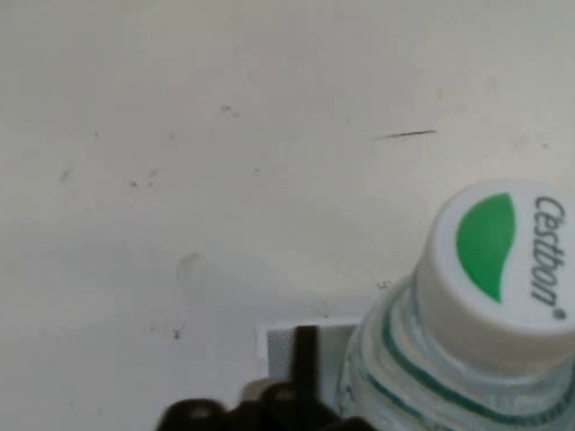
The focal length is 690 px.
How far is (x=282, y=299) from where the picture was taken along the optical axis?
33.5cm

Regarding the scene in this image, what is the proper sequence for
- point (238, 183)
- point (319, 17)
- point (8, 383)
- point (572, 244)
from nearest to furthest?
point (572, 244) < point (8, 383) < point (238, 183) < point (319, 17)

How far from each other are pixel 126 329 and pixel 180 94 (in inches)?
6.21

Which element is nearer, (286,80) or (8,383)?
(8,383)

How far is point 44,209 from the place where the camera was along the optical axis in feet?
1.232

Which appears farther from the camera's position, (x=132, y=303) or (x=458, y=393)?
(x=132, y=303)

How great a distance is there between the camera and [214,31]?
0.457 meters

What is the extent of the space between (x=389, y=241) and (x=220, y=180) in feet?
0.324

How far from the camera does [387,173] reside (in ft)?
1.243

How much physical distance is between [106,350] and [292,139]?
155 mm

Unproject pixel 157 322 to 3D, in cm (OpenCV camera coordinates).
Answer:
(-6.1, 5.1, 33.1)

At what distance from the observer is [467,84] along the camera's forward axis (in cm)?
41.7

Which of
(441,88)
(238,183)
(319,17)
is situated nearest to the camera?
(238,183)

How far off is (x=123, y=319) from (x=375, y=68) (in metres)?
0.216

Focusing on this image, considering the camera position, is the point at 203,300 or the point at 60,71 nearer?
the point at 203,300

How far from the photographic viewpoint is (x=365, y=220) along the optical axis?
1.184ft

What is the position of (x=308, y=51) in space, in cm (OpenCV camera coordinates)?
(1.3, -10.4, 44.1)

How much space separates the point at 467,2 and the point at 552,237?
376mm

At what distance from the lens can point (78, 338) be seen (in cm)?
32.8

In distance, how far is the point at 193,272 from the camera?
0.347m

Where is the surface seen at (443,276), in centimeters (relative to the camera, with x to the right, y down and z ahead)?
(2.8, 1.1, 12.1)

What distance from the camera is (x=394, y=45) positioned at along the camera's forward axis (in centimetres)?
44.1

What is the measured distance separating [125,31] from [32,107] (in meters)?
0.081
